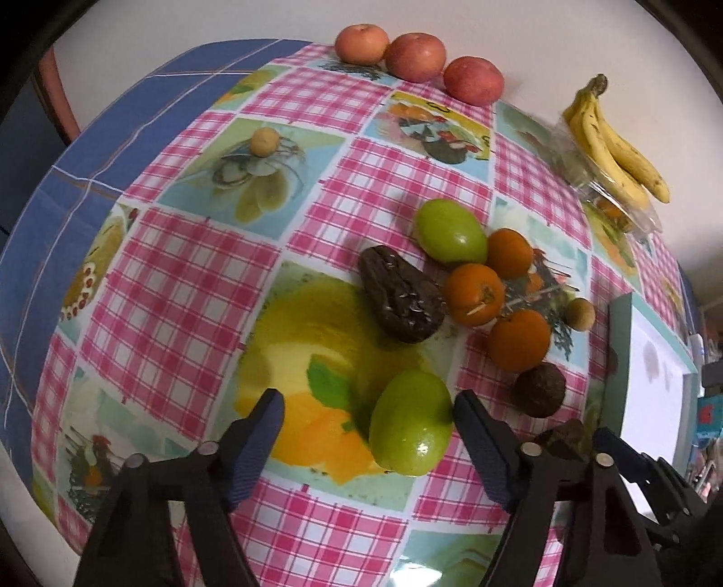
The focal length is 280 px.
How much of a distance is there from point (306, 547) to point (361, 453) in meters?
0.066

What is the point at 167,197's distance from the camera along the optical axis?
0.156 m

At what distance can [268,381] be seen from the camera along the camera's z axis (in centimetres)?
13.7

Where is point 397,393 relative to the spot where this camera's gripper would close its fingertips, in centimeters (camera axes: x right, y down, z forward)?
(1.3, -0.3, -1.8)

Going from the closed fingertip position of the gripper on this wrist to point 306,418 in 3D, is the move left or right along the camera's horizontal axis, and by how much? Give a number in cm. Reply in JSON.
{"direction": "left", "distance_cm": 3.1}

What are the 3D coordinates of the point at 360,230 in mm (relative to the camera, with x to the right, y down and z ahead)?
(-3, -56, 171)

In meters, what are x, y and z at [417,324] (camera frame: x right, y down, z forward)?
(0.024, 0.003, 0.130)

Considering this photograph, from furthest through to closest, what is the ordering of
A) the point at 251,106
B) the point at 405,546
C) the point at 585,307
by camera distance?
the point at 251,106 → the point at 585,307 → the point at 405,546

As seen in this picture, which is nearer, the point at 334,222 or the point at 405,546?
the point at 405,546

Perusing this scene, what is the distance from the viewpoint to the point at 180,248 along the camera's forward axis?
147 millimetres

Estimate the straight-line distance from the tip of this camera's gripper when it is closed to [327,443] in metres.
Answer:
0.036

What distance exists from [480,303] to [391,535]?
5.42 inches

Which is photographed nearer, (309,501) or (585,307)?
(309,501)

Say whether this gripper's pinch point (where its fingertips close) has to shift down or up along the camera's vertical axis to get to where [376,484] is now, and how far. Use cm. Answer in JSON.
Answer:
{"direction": "down", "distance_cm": 5.4}

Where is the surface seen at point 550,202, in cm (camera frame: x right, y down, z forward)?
(18.0, -11.2, 21.0)

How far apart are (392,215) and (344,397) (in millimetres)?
120

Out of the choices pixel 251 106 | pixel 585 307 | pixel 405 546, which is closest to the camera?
pixel 405 546

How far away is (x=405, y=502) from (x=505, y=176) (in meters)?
0.268

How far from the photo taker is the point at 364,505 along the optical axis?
0.407 ft

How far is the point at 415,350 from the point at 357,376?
0.118 ft

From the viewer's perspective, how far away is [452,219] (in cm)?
14.5

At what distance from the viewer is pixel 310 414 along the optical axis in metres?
0.135

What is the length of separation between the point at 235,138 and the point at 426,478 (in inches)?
11.28

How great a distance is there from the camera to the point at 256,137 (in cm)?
16.1

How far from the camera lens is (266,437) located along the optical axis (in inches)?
3.35

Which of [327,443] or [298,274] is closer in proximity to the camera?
[327,443]

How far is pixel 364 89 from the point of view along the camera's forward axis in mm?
221
